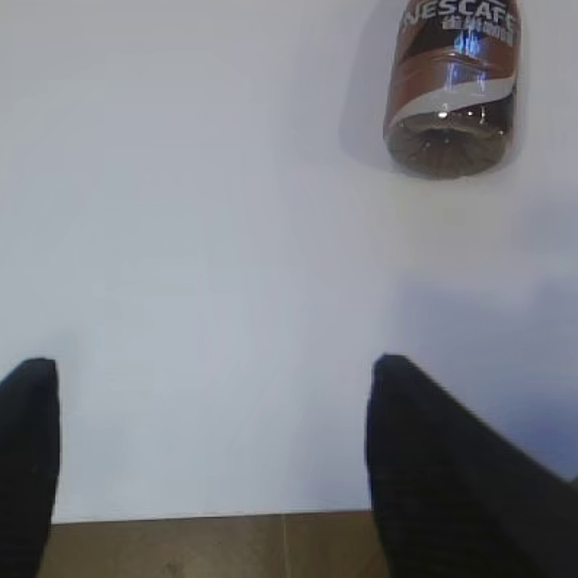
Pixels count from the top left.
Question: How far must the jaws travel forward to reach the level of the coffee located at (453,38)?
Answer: ~0.238 m.

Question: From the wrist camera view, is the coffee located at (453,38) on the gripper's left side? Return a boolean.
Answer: False

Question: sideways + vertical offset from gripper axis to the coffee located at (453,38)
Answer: Right 0.113 m; up 0.031 m.

